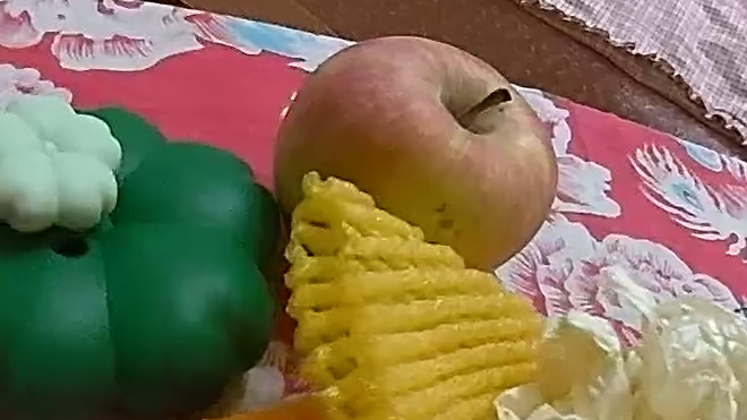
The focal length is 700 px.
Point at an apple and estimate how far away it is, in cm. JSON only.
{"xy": [413, 121], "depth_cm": 15.6}
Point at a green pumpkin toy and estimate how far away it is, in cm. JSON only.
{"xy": [93, 259], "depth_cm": 14.0}
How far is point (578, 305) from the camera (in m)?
0.227
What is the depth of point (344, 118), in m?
0.157
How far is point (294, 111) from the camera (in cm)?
16.7
